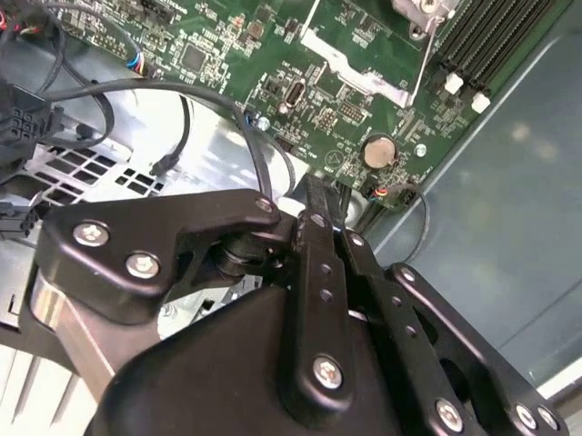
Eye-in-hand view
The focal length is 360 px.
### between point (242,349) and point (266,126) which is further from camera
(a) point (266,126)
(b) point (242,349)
(a)

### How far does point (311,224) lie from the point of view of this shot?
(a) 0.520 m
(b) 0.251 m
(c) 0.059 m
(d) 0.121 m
(d)

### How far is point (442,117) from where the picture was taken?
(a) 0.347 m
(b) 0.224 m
(b)

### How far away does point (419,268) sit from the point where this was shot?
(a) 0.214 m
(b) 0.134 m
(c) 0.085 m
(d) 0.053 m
(a)

